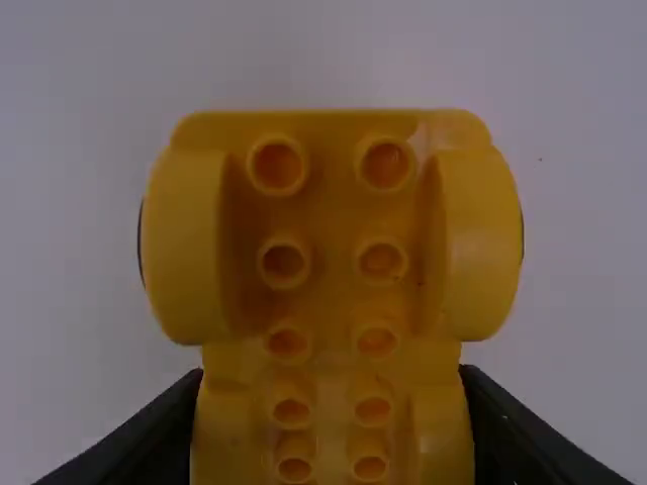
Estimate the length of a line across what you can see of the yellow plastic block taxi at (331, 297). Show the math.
Actual size ≈ 6.0 cm
Edge pixels: (149, 297), (514, 297)
Size in the image = 514 − 149 = 365 px
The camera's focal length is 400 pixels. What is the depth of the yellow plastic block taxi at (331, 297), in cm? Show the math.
Distance = focal length × actual size / size in the image = 400 × 6.0 / 365 = 6.6 cm
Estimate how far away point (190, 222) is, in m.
0.062
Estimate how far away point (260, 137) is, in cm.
6.6
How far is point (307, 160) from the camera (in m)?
0.064
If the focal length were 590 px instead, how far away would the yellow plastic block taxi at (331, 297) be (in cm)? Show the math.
Distance = focal length × actual size / size in the image = 590 × 6.0 / 365 = 9.7 cm
